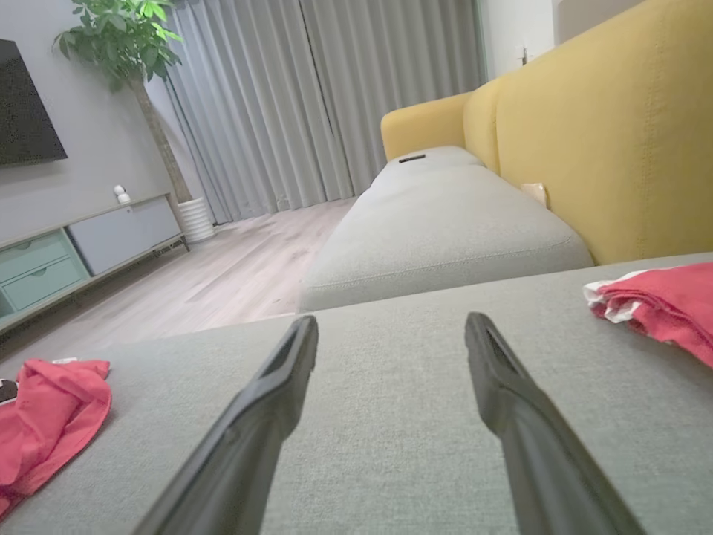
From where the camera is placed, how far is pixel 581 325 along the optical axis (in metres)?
0.298

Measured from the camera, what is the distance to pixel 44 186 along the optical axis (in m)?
2.494

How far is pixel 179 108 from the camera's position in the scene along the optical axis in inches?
153.59

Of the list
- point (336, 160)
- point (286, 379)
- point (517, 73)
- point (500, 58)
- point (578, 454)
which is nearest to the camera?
point (578, 454)

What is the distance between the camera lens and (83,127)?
2861 millimetres

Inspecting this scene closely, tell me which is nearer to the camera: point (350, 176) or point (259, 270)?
point (259, 270)

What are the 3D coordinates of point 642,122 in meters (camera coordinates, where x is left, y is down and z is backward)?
(-0.392, -0.201, -0.479)

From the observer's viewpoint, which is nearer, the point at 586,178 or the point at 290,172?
the point at 586,178

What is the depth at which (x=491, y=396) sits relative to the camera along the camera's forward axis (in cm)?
7.9

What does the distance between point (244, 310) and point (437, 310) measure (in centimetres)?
134.4

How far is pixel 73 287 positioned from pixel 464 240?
2343 millimetres

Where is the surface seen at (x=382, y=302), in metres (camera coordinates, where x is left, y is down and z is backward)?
(-0.033, 0.045, -0.458)

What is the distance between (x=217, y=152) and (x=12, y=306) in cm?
256.7

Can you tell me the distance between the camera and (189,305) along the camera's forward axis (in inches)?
73.68

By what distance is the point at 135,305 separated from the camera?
6.812ft

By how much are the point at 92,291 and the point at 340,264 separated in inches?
104.32

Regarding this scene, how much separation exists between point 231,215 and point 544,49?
11.213 feet

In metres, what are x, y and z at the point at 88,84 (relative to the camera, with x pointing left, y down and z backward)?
(2.011, -1.371, -2.948)

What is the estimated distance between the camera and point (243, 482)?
0.061 meters

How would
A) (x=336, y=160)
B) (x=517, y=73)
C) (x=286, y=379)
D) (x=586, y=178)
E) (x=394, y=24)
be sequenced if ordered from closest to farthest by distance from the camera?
(x=286, y=379) → (x=586, y=178) → (x=517, y=73) → (x=394, y=24) → (x=336, y=160)

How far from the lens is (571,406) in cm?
21.9

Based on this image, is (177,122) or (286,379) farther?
(177,122)

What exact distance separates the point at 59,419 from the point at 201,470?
399 millimetres
